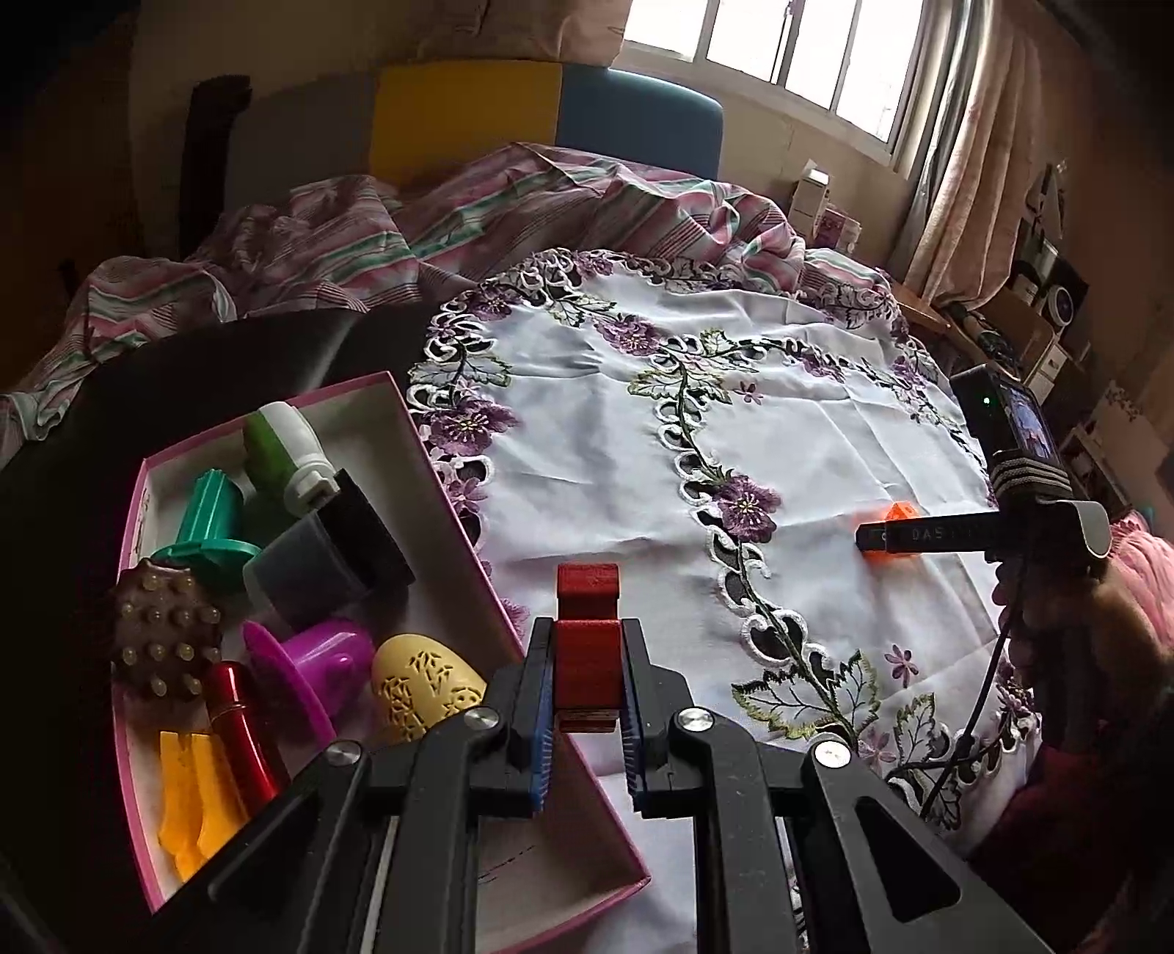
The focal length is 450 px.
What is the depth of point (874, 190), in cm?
99.0
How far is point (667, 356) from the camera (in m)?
0.384
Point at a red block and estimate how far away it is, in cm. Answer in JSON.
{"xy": [588, 588], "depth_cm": 11.1}
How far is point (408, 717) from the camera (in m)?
0.134
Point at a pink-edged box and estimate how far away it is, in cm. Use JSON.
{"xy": [552, 872], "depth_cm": 12.5}
